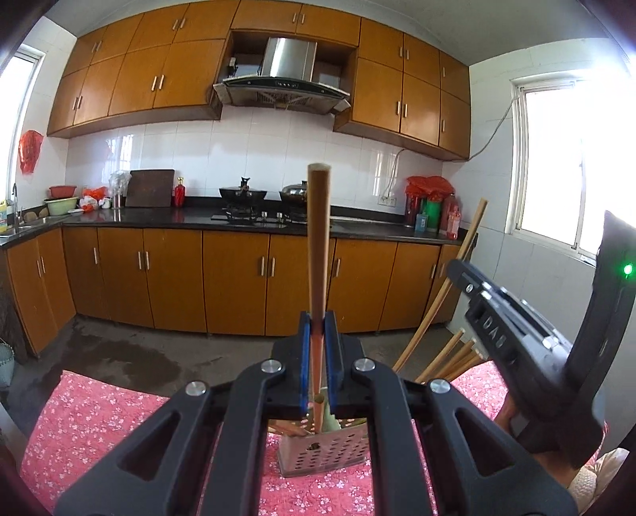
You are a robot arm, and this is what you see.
### Estimate depth: point (373, 345).
5.1ft

### Point (269, 70) nearer to the lens than point (237, 103)?
yes

### Along the camera's optical axis, how much farther is point (313, 160) than point (335, 369)?
5.4ft

### Need depth of point (301, 293) from the camera.
4.6ft

### If I'm looking through this camera, how far away is point (482, 300)?
0.4ft

### Please estimate how far point (269, 70) lies from point (335, 369).
5.5ft

